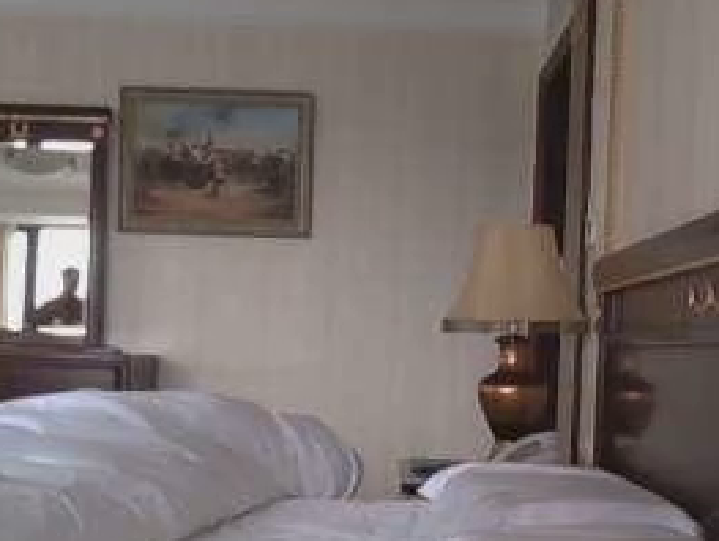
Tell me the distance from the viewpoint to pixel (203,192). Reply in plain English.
The estimated depth of pixel (203,192) from the camera is 4.517 m.

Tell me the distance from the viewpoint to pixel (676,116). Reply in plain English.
The estimated depth of pixel (676,116) from the camera is 2.313 m.

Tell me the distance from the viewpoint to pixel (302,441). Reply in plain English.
The estimated depth of pixel (302,441) from the camera is 2.407 m.

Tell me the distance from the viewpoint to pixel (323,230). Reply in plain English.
The estimated depth of pixel (323,230) from the camera is 4.501 m.

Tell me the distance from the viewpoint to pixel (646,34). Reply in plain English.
The estimated depth of pixel (646,34) from the camera is 2.639 m.

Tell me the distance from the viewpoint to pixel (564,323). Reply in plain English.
The estimated depth of pixel (564,323) from the camera is 3.038 m.

